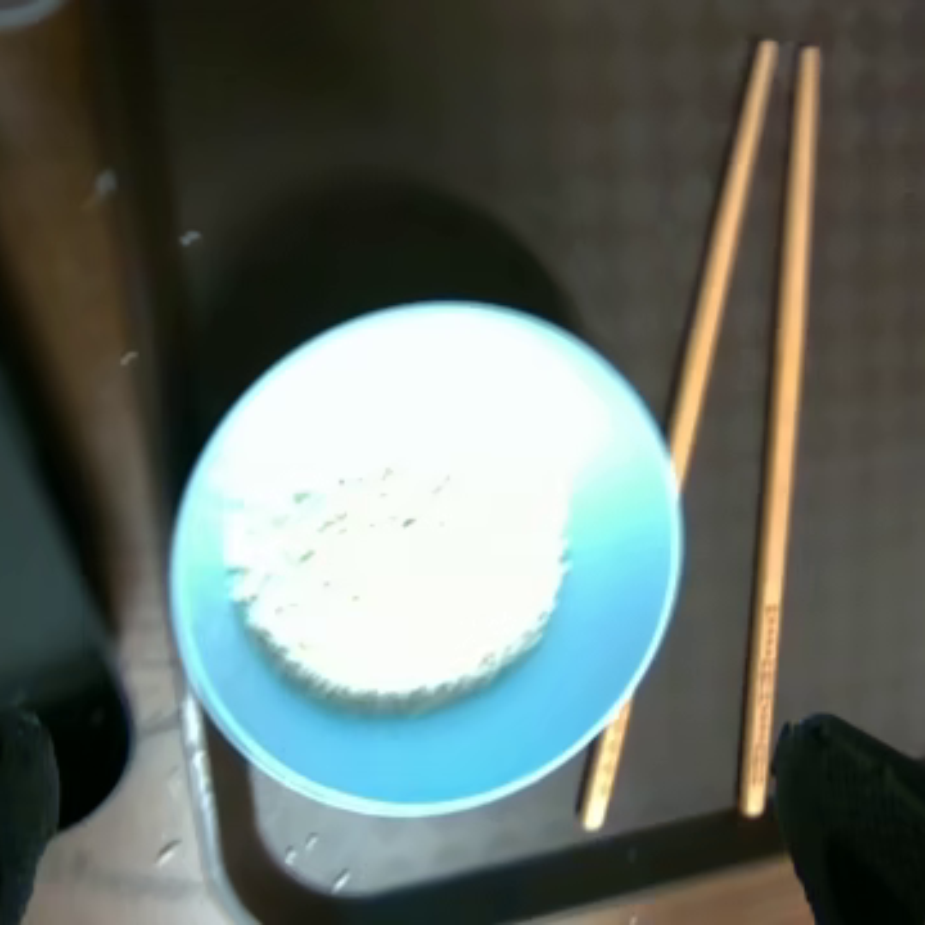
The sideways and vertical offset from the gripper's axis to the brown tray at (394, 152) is 0.5 centimeters left and 4.9 centimeters up.
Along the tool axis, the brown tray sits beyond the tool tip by 16.3 centimeters.
